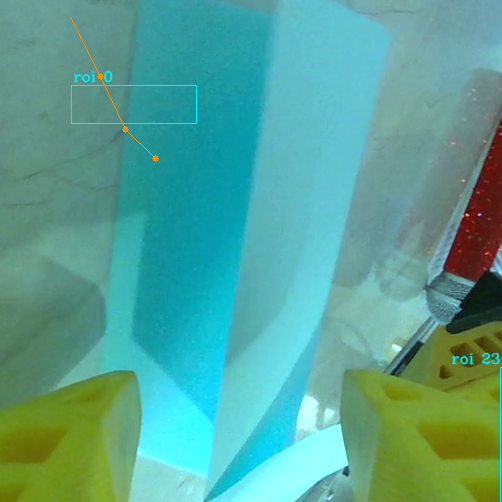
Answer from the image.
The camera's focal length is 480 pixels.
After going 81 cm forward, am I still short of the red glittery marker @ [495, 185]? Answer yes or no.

no

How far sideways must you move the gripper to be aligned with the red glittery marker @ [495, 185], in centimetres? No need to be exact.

Around 23 cm right.

